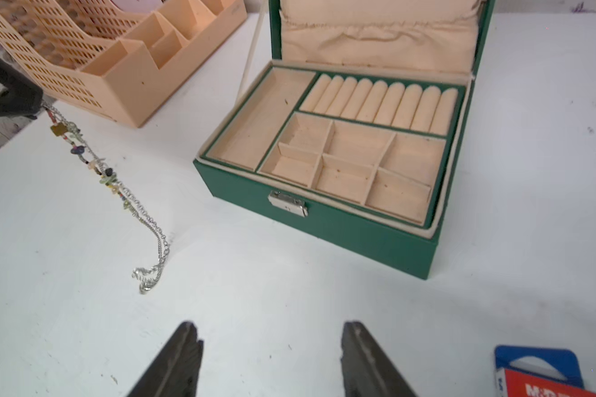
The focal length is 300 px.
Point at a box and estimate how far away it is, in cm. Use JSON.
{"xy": [332, 150], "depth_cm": 29.8}
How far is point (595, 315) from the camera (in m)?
0.205
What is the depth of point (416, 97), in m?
0.297
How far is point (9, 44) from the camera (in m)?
0.534
